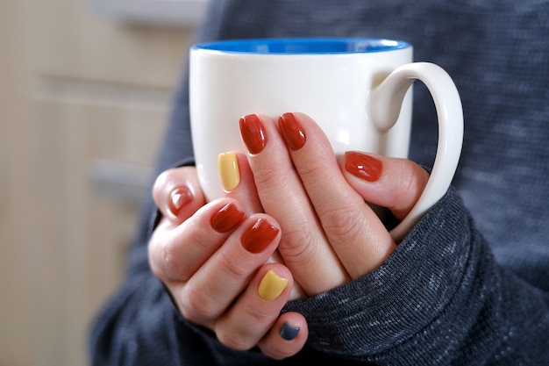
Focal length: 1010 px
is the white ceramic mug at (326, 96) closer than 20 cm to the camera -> No
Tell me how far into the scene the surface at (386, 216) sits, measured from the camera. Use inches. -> 18.0 in
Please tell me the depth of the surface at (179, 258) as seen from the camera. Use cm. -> 47.2 cm
